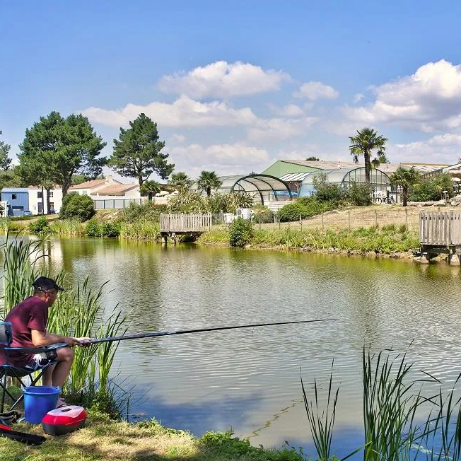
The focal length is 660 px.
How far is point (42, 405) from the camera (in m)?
4.898
